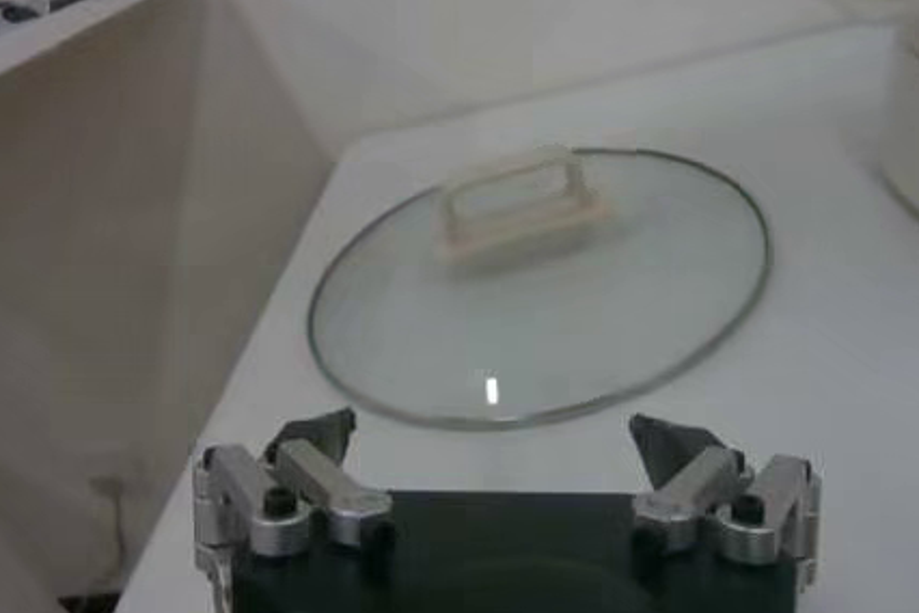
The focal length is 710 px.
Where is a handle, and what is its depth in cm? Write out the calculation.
Pixel: (572, 208)
Edge pixels: (442, 222), (585, 180)
Span in the image = √((585 − 442)² + (222 − 180)²) = 149 px
Physical span ≈ 8.8 cm
Depth = focal length × physical span / span in the image = 710 × 8.8 / 149 = 41.9 cm
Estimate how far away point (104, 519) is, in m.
1.067
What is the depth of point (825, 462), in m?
0.271
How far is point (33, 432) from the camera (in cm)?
97.8
